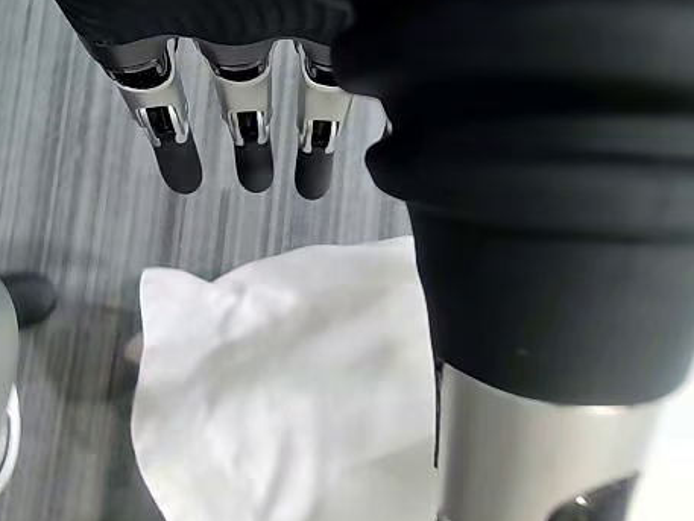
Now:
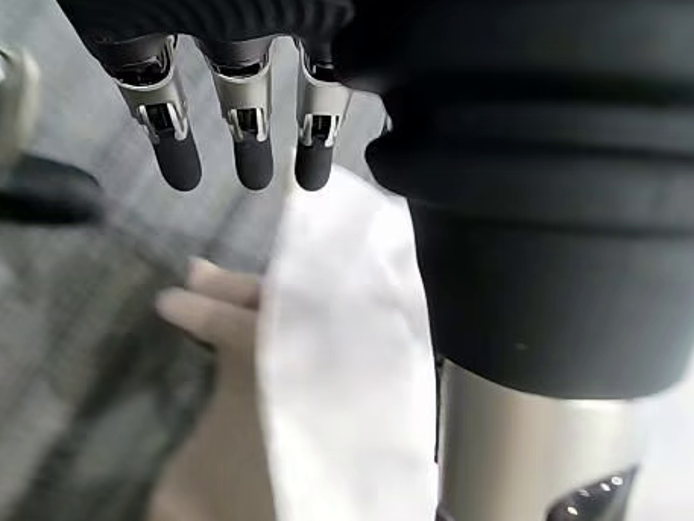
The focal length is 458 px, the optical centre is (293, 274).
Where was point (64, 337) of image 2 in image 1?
[76, 394]
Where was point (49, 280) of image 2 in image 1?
[41, 351]
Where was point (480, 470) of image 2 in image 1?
on the gripper
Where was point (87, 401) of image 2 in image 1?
[118, 438]
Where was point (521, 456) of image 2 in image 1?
on the gripper
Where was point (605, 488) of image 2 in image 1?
on the gripper
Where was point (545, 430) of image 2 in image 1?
on the gripper
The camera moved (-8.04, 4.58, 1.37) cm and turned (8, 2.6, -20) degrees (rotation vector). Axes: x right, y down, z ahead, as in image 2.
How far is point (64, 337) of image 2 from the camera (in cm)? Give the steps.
In image 1: (76, 394)
Lens distortion: small
Without the rotation = (76, 394) rotated by (-8, -2.6, 20) degrees = (0, 376)
Shift in x = 0 - 64 = -64 px
Pixels from centre = 0 - 293 = -293 px
Depth = (focal length * move right - pixels from centre * move ahead) / shift = (458 * (-8.04) - (-293) * 1.37) / (-64) = (-3682.32 - (-401.41)) / (-64) = -3280.91 / (-64) = 51.3 cm
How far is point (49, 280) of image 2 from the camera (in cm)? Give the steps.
In image 1: (41, 351)
Lens distortion: small
Without the rotation = (41, 351) rotated by (-8, -2.6, 20) degrees = (-15, 320)
Shift in x = -15 - 49 = -64 px
Pixels from centre = -15 - 293 = -308 px
Depth = (focal length * move right - pixels from centre * move ahead) / shift = (458 * (-8.04) - (-308) * 1.37) / (-64) = (-3682.32 - (-421.96)) / (-64) = -3260.36 / (-64) = 50.9 cm
